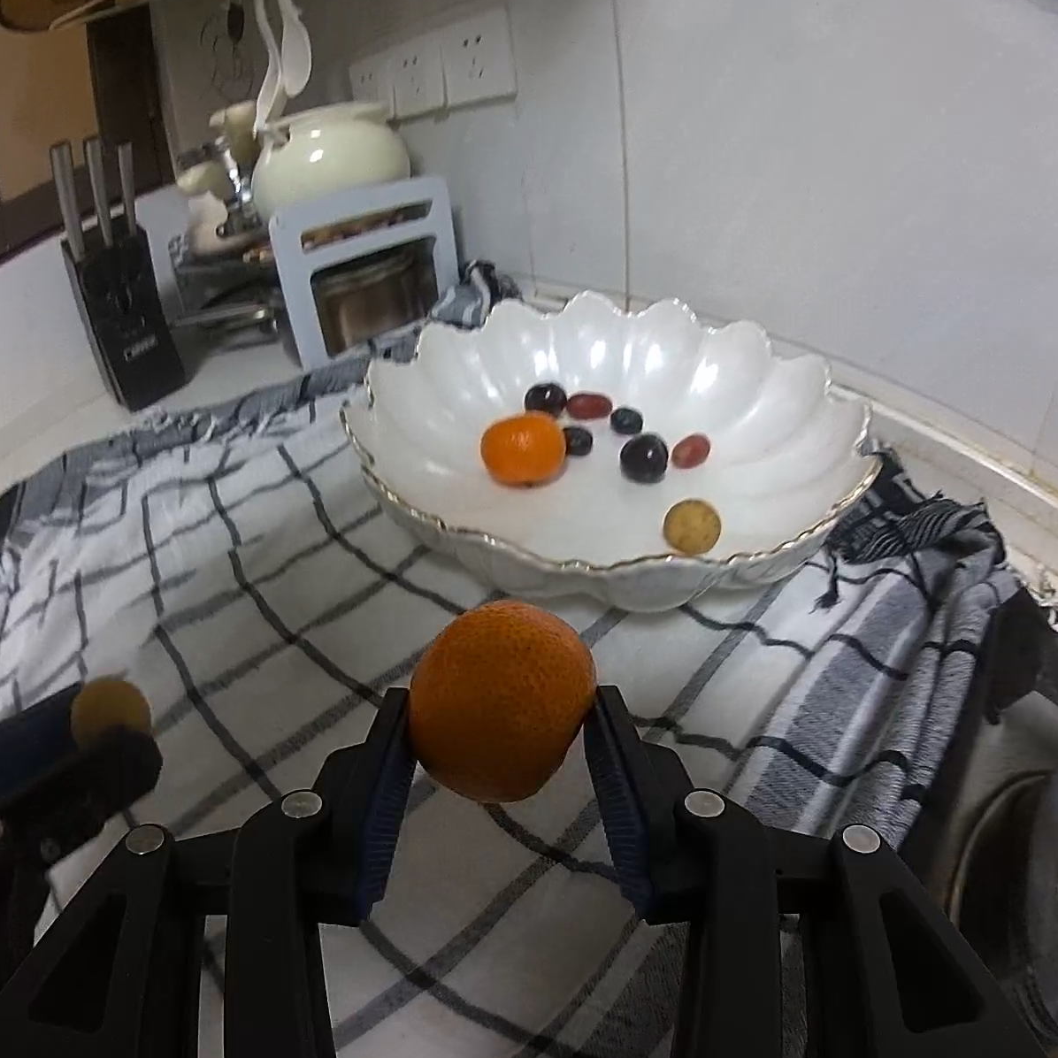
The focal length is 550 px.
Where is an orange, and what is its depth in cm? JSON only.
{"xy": [505, 686], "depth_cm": 10.2}
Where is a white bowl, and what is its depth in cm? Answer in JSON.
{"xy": [785, 466], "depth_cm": 28.6}
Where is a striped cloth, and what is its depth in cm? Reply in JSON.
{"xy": [220, 557], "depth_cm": 29.7}
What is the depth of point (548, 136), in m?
0.358
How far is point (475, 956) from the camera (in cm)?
14.2
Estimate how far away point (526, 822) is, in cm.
17.8
